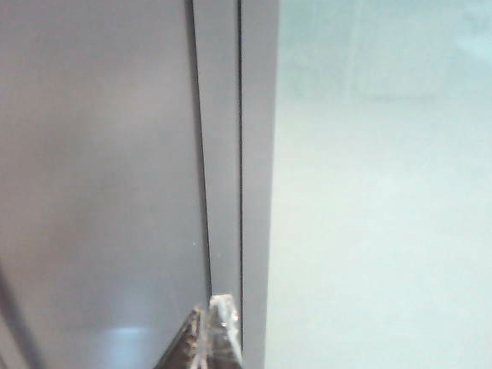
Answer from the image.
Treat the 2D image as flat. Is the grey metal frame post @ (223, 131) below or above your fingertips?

In the 2D image, the grey metal frame post @ (223, 131) is above the fingertips.

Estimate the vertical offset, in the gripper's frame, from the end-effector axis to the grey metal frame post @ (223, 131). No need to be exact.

Go 0.04 m down.

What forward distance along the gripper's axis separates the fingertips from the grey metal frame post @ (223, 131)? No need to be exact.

0.19 m more.

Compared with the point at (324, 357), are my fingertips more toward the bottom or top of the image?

The fingertips are nearer the top of the image than the point at (324, 357).

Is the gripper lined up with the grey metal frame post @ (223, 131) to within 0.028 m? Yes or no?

No

